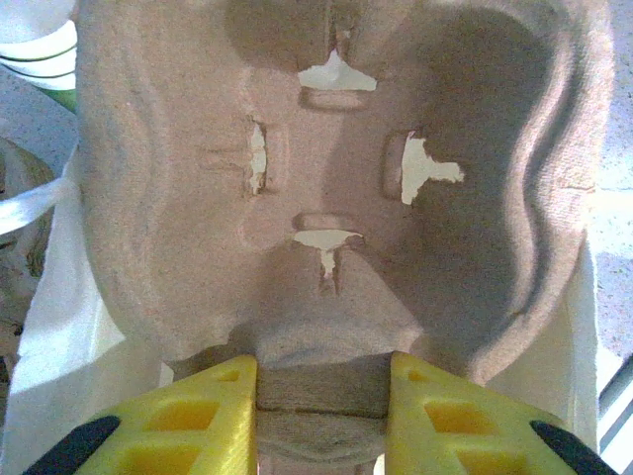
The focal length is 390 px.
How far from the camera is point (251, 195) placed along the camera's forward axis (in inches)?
4.72

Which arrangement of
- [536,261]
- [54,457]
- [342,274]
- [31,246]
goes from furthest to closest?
[31,246] → [342,274] → [536,261] → [54,457]

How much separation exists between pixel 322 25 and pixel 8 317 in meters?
0.294

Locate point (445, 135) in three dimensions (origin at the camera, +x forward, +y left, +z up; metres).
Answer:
(0.105, -0.035, 0.028)

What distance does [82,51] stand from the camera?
76 millimetres

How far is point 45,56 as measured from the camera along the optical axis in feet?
0.730

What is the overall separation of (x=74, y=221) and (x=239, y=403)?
59 mm

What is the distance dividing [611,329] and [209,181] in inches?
15.42

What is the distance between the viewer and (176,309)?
0.304 feet

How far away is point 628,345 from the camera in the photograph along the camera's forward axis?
34.1 centimetres

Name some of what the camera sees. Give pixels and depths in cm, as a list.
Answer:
- pulp cup carrier (336, 148): 12.2 cm

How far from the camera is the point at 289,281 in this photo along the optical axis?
0.107m

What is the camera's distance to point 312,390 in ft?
0.293

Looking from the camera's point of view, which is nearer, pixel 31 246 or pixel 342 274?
pixel 342 274

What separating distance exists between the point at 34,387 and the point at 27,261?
0.208 meters

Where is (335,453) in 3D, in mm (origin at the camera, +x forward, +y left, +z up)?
(88, -4, -50)

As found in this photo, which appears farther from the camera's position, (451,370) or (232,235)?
(232,235)

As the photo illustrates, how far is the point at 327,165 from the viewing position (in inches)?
4.81
